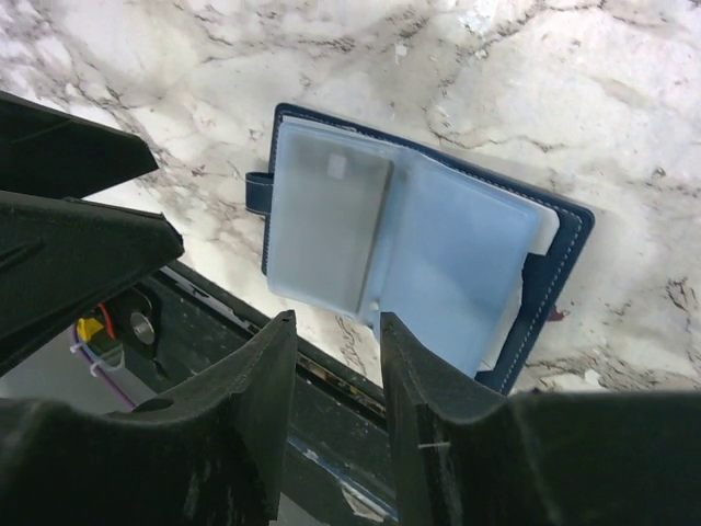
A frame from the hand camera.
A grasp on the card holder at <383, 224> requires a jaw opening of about 10 cm.
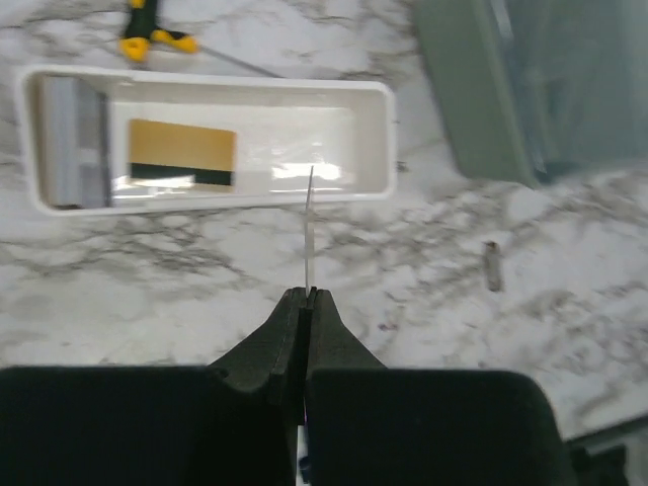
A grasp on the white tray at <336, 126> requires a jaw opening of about 11 cm.
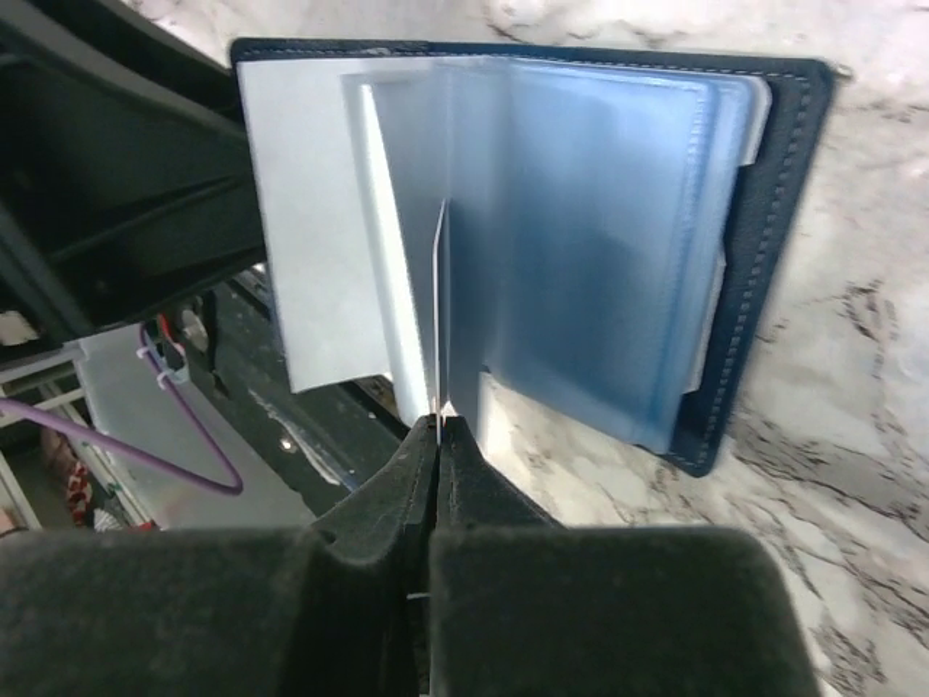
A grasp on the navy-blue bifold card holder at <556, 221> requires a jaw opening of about 12 cm.
